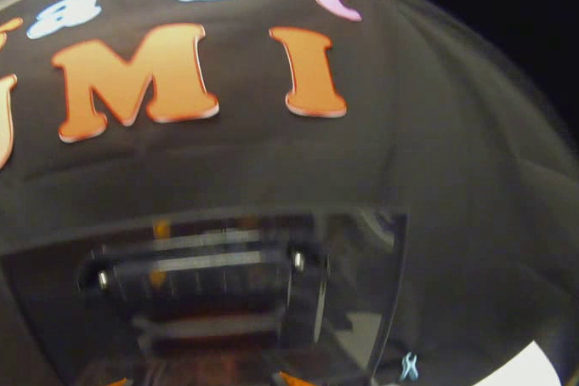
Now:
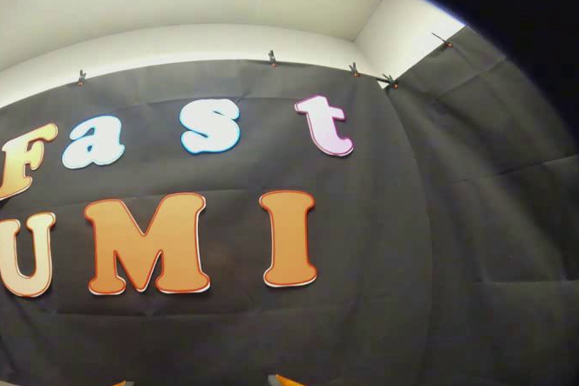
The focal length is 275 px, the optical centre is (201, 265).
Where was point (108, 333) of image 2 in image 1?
[87, 190]
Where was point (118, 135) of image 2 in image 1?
[93, 2]
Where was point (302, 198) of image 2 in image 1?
[317, 38]
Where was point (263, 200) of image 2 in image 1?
[274, 33]
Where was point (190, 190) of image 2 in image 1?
[185, 22]
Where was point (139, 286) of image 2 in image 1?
[125, 118]
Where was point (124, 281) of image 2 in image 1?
[105, 117]
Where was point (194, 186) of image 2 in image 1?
[188, 21]
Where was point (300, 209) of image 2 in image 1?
[317, 46]
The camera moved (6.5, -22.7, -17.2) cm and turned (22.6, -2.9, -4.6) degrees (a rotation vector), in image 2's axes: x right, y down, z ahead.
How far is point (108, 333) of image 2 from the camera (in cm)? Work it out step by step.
Match in image 1: (87, 190)
Lens distortion: too large to triangulate
Depth ≈ 81.0 cm
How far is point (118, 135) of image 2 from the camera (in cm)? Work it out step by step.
Match in image 1: (93, 2)
Lens distortion: too large to triangulate
Depth ≈ 83.2 cm
